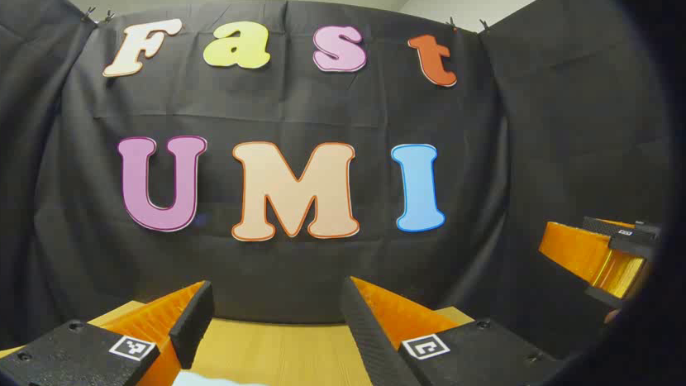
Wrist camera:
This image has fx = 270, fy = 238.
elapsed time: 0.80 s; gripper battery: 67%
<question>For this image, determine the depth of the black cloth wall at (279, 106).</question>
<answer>Estimated at 66.6 cm.</answer>
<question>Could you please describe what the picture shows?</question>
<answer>Colorful letters spelling "Fast UMI" hang on a black cloth backdrop, with an open black-and-orange gripper over a light wooden surface in the foreground and a similar black-and-orange device at the right.</answer>
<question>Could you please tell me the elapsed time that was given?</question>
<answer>The elapsed time given is 0.80 s.</answer>
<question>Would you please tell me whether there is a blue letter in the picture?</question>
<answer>Yes, there is.</answer>
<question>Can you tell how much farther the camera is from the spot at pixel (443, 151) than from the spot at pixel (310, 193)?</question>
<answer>Depth difference is 11.0 cm.</answer>
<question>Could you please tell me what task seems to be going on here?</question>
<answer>A gripper appears to be held open in front of a lettered backdrop, perhaps as a demonstration, though no specific task is clear.</answer>
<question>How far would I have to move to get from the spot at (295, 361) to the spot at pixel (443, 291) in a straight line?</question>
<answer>Just about 54.4 cm.</answer>
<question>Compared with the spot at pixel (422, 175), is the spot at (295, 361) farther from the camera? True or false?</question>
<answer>False</answer>
